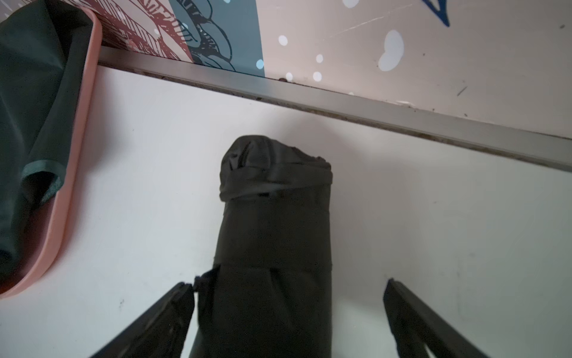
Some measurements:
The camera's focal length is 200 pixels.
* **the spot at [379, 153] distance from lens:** 15 centimetres
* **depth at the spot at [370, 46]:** 16 centimetres
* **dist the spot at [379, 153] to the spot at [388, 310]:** 10 centimetres
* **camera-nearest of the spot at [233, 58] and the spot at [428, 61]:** The spot at [428, 61]
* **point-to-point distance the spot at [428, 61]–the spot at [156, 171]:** 23 centimetres
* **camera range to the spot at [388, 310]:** 9 centimetres
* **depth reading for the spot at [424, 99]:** 18 centimetres
